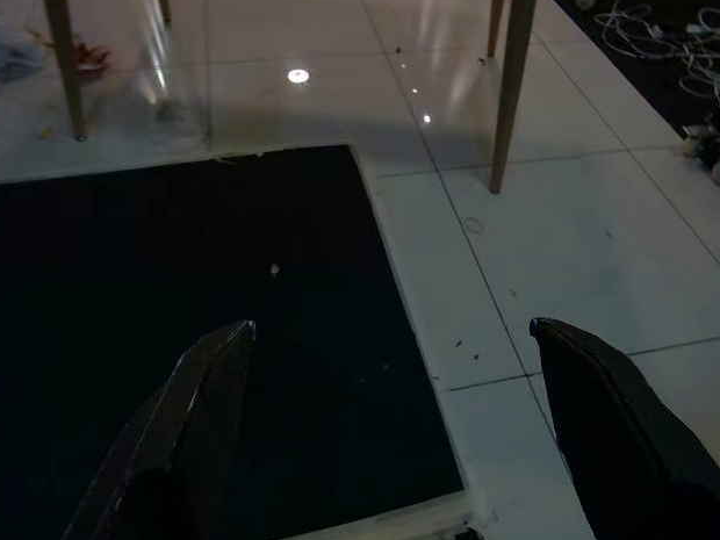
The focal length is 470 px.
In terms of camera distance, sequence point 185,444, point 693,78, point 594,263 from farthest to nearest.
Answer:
point 693,78
point 594,263
point 185,444

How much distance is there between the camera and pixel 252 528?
698 mm

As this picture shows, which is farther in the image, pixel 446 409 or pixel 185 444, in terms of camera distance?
pixel 446 409

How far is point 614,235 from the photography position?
3.467 ft

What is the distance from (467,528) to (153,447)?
767 millimetres

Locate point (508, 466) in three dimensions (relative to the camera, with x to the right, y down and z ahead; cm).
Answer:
(24.1, 32.0, 77.1)

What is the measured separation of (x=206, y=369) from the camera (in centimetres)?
8.3

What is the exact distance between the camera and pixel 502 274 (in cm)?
97.8

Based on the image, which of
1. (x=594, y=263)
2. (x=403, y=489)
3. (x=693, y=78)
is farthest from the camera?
(x=693, y=78)

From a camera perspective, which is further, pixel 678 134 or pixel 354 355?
pixel 678 134

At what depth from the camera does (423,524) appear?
0.715 meters

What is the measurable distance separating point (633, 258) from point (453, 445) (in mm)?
587

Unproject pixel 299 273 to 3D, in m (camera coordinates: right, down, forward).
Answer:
(-0.121, 0.007, 0.944)

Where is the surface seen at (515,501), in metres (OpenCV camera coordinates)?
(0.242, 0.362, 0.740)

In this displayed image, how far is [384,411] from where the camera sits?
0.806m

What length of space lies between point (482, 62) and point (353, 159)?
0.597 metres

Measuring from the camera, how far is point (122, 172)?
1074 millimetres

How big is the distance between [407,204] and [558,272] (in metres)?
0.353

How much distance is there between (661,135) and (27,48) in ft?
5.650

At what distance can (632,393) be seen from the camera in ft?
0.256

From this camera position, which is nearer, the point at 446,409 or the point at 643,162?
the point at 446,409

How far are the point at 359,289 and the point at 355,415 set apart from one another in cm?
24.6

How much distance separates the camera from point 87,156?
109.9 cm
